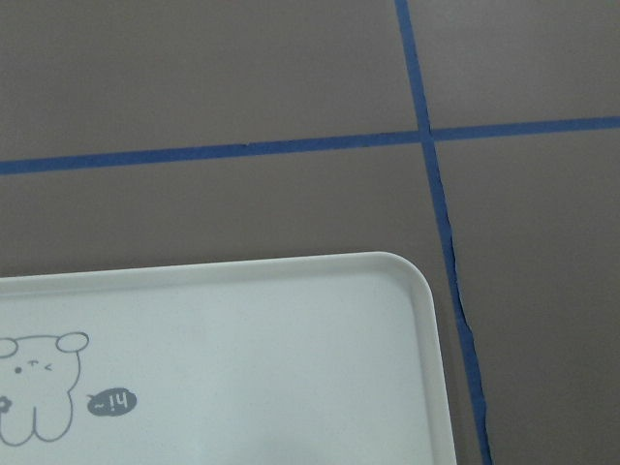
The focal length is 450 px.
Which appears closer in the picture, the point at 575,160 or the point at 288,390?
the point at 288,390

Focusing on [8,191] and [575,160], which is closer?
[8,191]

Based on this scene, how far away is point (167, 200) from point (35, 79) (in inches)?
5.14

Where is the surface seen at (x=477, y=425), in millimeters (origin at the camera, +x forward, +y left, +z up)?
(291, -108, -123)

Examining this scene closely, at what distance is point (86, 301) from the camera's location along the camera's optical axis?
0.934 ft

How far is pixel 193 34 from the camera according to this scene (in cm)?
33.7

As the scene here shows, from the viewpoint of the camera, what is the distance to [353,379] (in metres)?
0.29

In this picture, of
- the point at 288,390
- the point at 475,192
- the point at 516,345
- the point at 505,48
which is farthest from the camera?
the point at 505,48

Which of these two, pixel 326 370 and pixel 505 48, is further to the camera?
pixel 505 48

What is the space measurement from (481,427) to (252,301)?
0.555 ft

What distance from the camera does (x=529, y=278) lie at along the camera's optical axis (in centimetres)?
31.7

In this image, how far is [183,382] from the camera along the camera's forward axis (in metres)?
0.28

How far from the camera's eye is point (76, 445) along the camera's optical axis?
265 mm

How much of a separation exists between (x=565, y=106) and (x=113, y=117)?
34.0 centimetres

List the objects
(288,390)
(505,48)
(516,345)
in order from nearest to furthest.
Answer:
(288,390)
(516,345)
(505,48)

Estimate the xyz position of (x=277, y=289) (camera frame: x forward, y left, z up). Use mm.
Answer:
(298, 22, -36)

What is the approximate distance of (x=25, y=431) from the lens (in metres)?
0.26

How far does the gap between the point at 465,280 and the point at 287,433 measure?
0.511ft

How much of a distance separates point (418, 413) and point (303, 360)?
0.08 m

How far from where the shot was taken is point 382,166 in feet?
1.07

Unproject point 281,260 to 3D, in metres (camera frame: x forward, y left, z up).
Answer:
(0.295, 0.019, -0.016)

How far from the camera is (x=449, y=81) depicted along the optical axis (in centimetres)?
34.8

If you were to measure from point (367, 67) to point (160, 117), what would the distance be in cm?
15.9
